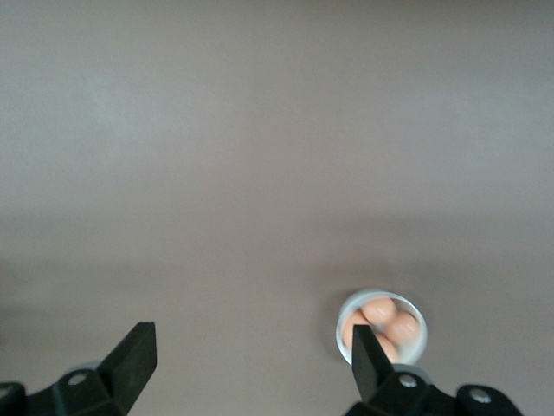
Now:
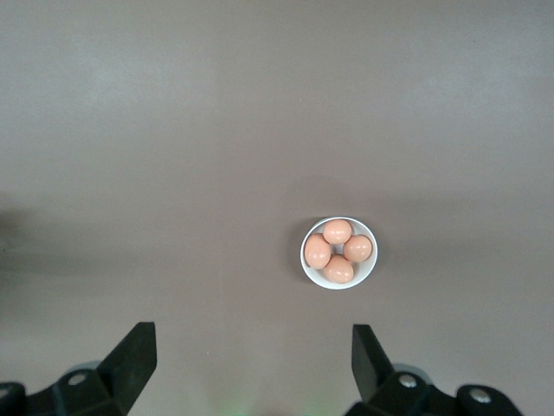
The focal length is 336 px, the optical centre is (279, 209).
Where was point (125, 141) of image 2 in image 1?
[145, 202]
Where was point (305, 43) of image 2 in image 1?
[349, 103]
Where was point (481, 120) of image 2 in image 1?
[537, 188]
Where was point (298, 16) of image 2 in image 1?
[341, 75]
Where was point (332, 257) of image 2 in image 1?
hidden
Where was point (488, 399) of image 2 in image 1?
on the gripper
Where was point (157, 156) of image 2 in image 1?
[179, 219]
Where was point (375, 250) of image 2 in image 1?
[422, 331]
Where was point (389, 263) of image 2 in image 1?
[434, 341]
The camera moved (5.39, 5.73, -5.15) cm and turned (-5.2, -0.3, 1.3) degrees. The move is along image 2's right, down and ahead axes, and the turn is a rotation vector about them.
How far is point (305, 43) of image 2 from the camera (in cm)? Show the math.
Match in image 1: (349, 103)
Lens distortion: small
Without the rotation = (349, 103) rotated by (5.2, 0.3, -1.3) degrees = (350, 67)
Parallax in x = 350 - 305 = 45 px
Pixels from centre = 350 - 279 = 71 px
Depth = (focal length · move right - pixels from centre · move ahead) / parallax = (336 · 5.39 - 71 · (-5.15)) / 45 = (1811.04 - (-365.65)) / 45 = 2176.69 / 45 = 48.4 cm
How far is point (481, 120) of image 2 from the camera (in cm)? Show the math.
Match in image 1: (537, 188)
Lens distortion: small
Without the rotation = (537, 188) rotated by (5.2, 0.3, -1.3) degrees = (542, 151)
Parallax in x = 542 - 481 = 61 px
Pixels from centre = 542 - 279 = 263 px
Depth = (focal length · move right - pixels from centre · move ahead) / parallax = (336 · 5.39 - 263 · (-5.15)) / 61 = (1811.04 - (-1354.45)) / 61 = 3165.49 / 61 = 51.9 cm
